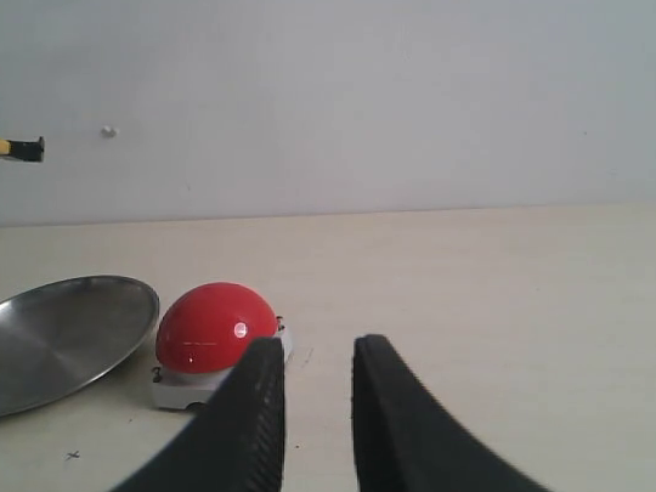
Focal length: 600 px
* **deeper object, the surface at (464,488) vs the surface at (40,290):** The surface at (40,290)
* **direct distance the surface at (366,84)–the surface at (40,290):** 15.6 inches
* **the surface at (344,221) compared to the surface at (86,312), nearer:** The surface at (86,312)
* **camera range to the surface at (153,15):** 25.0 inches
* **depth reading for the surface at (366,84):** 25.0 inches
